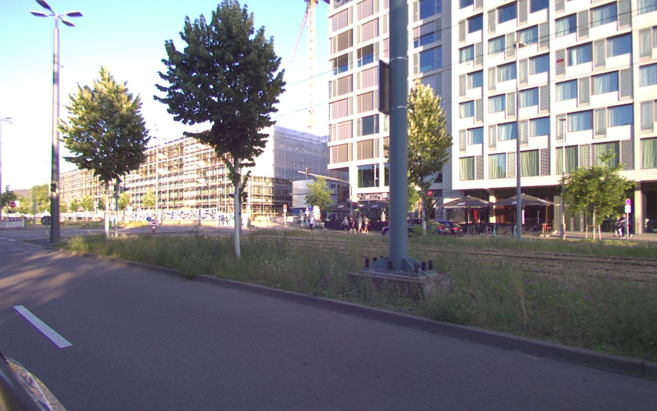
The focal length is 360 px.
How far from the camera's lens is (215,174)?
78673 mm

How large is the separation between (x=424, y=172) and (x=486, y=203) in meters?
20.2

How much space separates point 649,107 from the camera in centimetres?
2825

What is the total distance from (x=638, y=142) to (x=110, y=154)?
36.3 m

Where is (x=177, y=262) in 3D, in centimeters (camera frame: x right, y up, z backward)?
(-387, -141, -928)

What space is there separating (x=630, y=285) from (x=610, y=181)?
71.6 feet

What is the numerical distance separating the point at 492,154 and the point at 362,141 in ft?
57.6

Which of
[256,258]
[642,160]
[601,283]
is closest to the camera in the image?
[601,283]

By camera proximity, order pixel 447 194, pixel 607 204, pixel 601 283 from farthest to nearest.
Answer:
pixel 447 194, pixel 607 204, pixel 601 283

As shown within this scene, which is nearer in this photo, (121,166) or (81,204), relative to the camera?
(121,166)

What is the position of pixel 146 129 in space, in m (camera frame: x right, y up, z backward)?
(-8.24, 3.36, -16.50)

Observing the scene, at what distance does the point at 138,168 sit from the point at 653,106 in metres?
36.5

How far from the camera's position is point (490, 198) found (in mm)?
37429

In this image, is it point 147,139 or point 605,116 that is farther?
point 605,116

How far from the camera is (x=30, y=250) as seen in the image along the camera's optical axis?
54.7 ft

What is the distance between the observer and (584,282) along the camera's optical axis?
6.11m

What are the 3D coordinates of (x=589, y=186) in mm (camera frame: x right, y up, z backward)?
(16894, 1177, -23589)

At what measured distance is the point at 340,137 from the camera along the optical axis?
2018 inches

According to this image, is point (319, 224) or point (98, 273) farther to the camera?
point (319, 224)

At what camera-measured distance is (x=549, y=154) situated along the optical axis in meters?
32.6

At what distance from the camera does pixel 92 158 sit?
15576mm

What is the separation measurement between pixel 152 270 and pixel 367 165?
4071 cm

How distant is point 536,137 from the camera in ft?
109
